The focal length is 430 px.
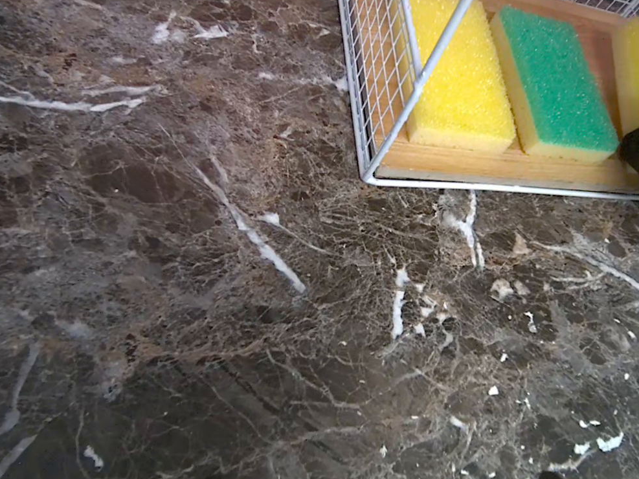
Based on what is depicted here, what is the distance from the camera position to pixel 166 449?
0.191 meters

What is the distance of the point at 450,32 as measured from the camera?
6.59 inches

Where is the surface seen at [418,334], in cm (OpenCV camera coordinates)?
(5.6, 4.9, 23.5)

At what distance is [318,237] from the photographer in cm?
24.7

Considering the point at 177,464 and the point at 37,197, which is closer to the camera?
the point at 177,464

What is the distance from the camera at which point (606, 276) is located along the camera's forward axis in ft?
0.925

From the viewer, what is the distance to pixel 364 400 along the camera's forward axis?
0.214 meters

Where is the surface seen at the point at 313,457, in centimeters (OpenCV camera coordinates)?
(-0.1, 9.3, 19.9)

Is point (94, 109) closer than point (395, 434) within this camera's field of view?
No

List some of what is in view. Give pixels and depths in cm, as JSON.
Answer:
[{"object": "yellow sponge", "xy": [461, 66], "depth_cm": 28.7}]

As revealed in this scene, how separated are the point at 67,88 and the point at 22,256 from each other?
0.294 feet

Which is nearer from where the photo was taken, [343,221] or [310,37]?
[343,221]

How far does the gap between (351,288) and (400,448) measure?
80 millimetres

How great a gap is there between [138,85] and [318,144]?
10.3 centimetres

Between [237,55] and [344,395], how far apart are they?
20.3cm

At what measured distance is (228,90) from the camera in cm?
27.4

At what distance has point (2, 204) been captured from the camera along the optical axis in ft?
0.722

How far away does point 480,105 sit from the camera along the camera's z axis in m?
0.276
